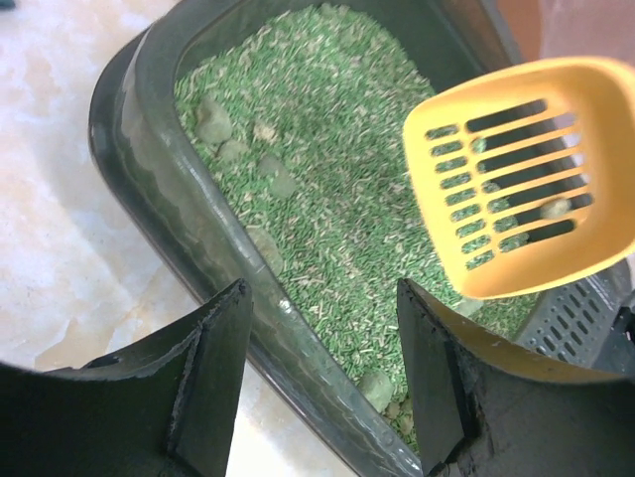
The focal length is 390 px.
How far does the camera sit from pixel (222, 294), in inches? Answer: 5.0 inches
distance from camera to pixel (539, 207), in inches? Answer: 7.7 inches
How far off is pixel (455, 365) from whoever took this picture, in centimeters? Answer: 8.0 centimeters
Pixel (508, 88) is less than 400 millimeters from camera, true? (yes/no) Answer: Yes
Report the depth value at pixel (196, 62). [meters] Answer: 0.244 meters
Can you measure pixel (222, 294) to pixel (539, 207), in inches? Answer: 6.4 inches
